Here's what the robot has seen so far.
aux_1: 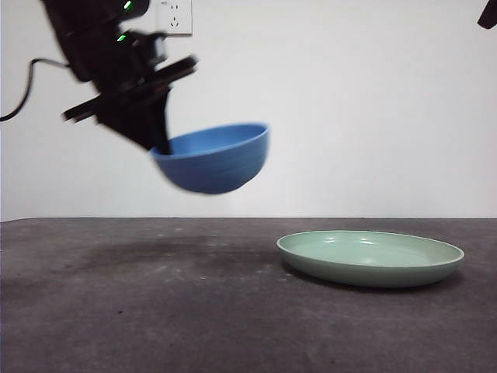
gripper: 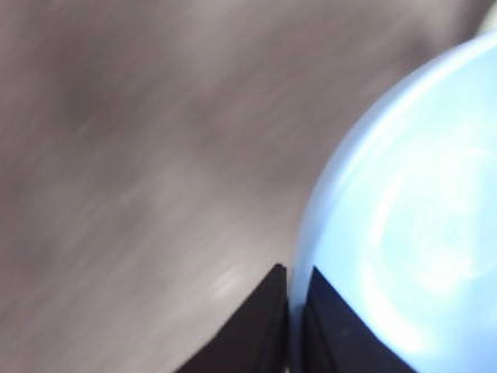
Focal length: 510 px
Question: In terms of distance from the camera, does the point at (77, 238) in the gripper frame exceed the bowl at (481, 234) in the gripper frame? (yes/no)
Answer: Yes

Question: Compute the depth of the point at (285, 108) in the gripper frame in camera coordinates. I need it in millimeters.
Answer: About 257 mm

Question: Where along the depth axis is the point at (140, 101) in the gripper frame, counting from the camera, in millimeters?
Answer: About 246 mm

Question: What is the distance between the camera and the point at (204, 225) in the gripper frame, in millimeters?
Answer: About 245 mm

